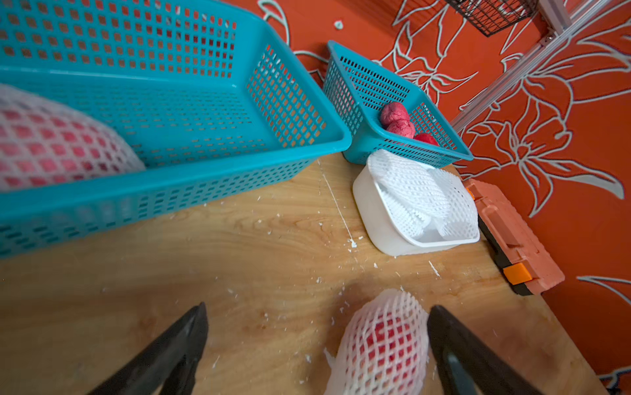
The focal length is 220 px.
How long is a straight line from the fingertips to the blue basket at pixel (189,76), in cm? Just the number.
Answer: 36.9
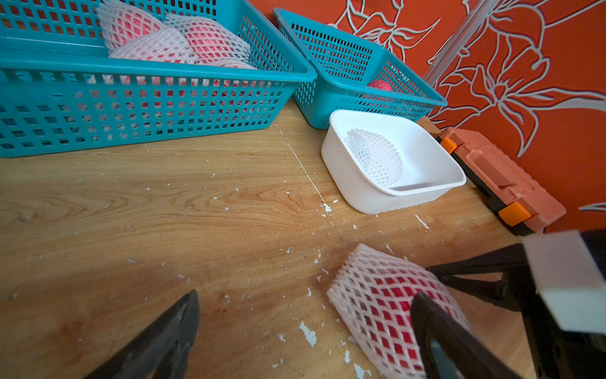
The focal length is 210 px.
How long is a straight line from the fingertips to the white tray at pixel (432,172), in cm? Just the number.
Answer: 40.9
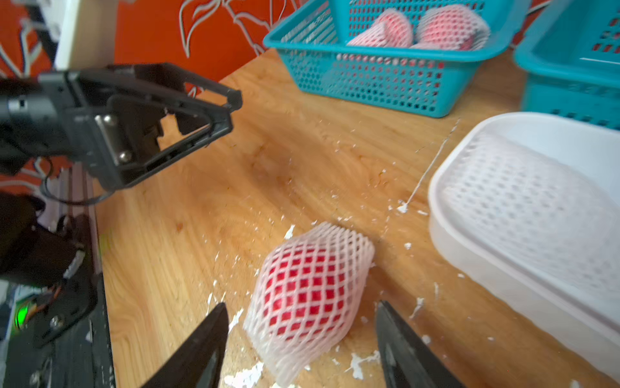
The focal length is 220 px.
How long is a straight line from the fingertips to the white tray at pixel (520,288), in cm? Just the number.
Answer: 15.7
